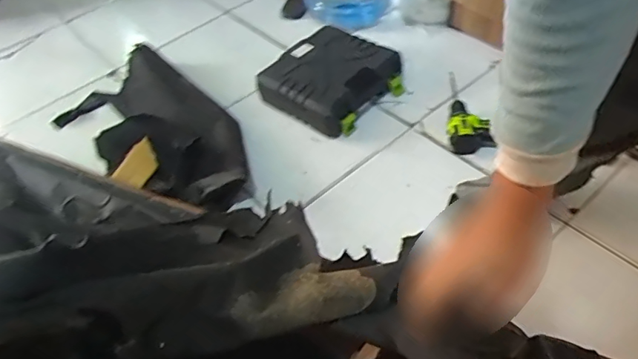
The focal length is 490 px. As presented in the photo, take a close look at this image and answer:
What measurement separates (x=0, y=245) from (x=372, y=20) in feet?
3.568

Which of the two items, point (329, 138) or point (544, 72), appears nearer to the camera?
point (544, 72)

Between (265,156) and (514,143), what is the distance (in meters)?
0.699

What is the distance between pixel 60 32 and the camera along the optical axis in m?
1.476

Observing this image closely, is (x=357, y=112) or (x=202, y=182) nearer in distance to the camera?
(x=202, y=182)

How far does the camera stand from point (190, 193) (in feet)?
3.348

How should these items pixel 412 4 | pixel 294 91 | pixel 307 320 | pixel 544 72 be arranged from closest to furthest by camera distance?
pixel 544 72
pixel 307 320
pixel 294 91
pixel 412 4

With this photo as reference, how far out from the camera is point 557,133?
1.341 ft

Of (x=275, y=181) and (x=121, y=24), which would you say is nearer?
(x=275, y=181)

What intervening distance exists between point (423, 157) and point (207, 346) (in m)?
0.661

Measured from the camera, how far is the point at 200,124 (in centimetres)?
105.1

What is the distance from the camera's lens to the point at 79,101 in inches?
49.10

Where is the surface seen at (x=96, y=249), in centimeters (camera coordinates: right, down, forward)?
(-24.3, 7.7, 53.8)

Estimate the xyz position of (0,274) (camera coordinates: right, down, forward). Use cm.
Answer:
(-31.1, 9.2, 48.1)

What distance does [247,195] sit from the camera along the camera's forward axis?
1.016 m

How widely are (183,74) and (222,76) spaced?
0.125m

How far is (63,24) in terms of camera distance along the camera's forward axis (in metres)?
1.460

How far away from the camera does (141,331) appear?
1.757 ft

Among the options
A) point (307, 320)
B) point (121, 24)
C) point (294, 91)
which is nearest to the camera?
point (307, 320)

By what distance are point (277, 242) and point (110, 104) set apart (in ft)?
2.414

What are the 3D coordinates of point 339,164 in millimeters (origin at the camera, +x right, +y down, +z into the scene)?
(45, -34, 1089)

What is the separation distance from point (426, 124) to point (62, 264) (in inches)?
33.21

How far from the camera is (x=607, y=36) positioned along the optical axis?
365 millimetres
